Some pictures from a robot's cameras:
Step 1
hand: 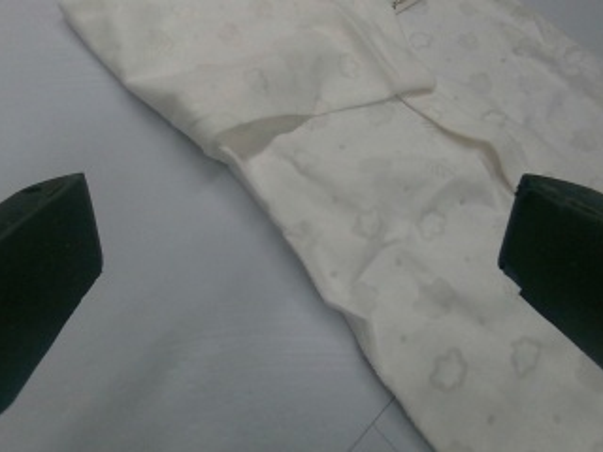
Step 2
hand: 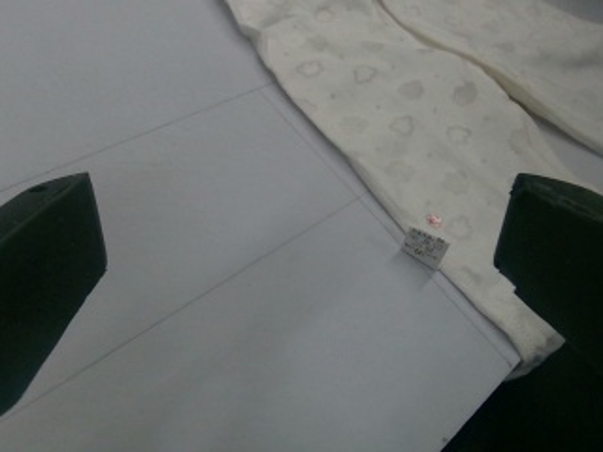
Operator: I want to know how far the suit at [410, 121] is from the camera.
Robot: From where the picture was taken, the suit at [410, 121] is about 0.254 metres away.
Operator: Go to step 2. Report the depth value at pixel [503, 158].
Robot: Judging by eye, pixel [503, 158] is 0.254 metres from the camera.
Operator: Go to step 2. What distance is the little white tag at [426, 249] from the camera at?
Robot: Judging by eye, the little white tag at [426, 249] is 0.200 metres from the camera.
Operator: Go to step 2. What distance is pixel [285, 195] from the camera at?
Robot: From the lens, pixel [285, 195] is about 0.211 metres away.
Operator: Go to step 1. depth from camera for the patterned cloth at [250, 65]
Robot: Relative to the camera, the patterned cloth at [250, 65] sits at a depth of 0.197 metres.
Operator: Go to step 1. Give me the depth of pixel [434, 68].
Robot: The photo places pixel [434, 68] at a depth of 0.248 metres.
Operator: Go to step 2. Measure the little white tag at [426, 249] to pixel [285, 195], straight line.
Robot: The distance from the little white tag at [426, 249] to pixel [285, 195] is 0.074 metres.
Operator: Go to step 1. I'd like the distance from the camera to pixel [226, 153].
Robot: Relative to the camera, pixel [226, 153] sits at a depth of 0.178 metres.
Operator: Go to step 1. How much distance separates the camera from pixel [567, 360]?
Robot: The camera depth at pixel [567, 360] is 0.178 metres.
